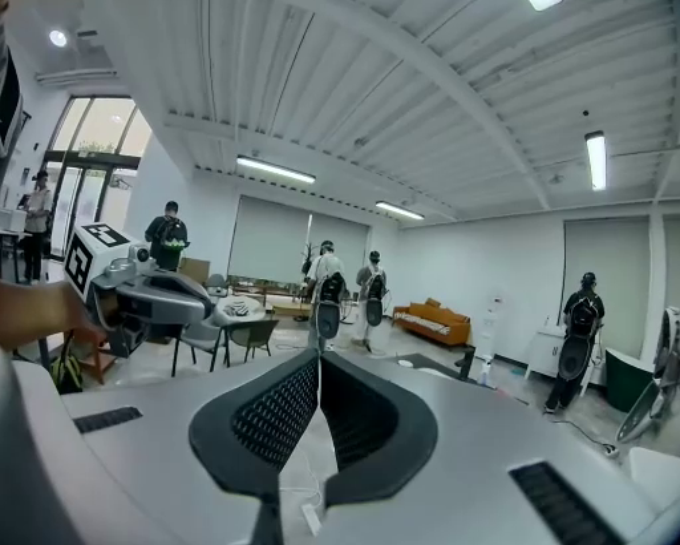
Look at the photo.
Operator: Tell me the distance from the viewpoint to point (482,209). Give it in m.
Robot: 3.73 m
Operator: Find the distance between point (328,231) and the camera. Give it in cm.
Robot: 513 cm
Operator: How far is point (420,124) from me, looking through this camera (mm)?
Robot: 1770 mm
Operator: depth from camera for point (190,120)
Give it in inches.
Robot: 68 in
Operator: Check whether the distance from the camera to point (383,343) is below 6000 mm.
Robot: yes
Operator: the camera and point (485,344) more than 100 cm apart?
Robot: yes
